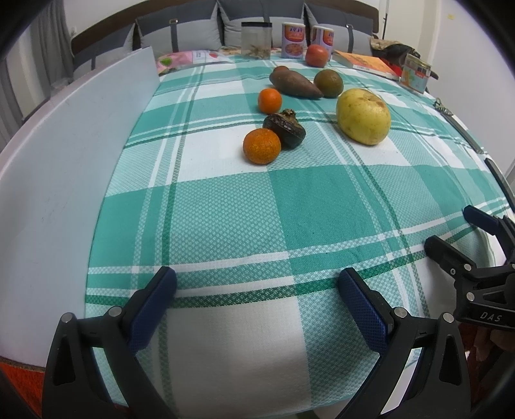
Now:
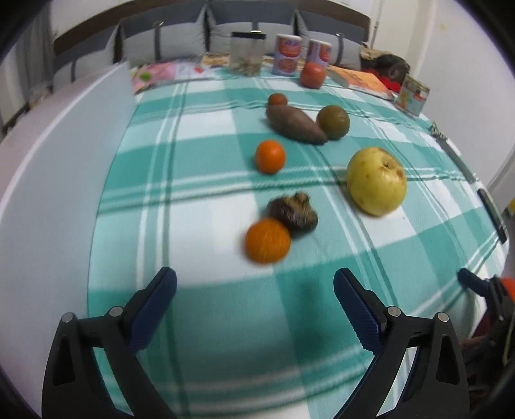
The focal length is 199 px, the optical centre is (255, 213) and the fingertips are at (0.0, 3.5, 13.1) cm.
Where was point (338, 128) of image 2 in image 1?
[332, 86]
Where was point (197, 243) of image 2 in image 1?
[205, 153]
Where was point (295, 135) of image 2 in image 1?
[294, 92]
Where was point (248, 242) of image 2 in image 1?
[244, 144]
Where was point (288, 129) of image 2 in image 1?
[287, 87]
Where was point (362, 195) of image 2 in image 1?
[349, 122]
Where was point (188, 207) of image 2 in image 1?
[200, 134]
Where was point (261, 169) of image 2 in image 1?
[263, 110]
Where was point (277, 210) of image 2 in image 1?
[268, 120]
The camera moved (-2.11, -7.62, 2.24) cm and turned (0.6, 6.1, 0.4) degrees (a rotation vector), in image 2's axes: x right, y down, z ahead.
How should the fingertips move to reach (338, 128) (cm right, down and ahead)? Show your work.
Same point in image 1: (332, 86)
Lens distortion: too large to triangulate
Depth by eye ≈ 22.9 cm
Right of the camera ≈ 11.0 cm
Down from the camera ≈ -11.1 cm
Offset = (right, down, depth) - fingertips = (11.0, -11.1, 22.9) - (0.0, 3.5, 13.1) = (11.0, -14.6, 9.8) cm
Is that point where the fingertips would close? no
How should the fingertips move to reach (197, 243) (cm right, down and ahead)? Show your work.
Same point in image 1: (205, 153)
Lens distortion: small
Corrected for the turn = (205, 153) rotated by (-0.6, -6.1, -0.4) degrees = (182, 154)
Shift in y = 154 - 243 = -89 px
Pixels from centre = 154 - 213 = -59 px
Depth = (focal length · move down - pixels from centre · move ahead) / shift = (199 · (-7.62) - (-59) · 2.24) / (-89) = (-1516.38 - (-132.16)) / (-89) = -1384.22 / (-89) = 15.6 cm
Right of the camera ≈ -4.7 cm
Down from the camera ≈ 2.4 cm
Offset = (right, down, depth) - fingertips = (-4.7, 2.4, 15.6) - (0.0, 3.5, 13.1) = (-4.7, -1.1, 2.5) cm
Is that point where the fingertips would close? no
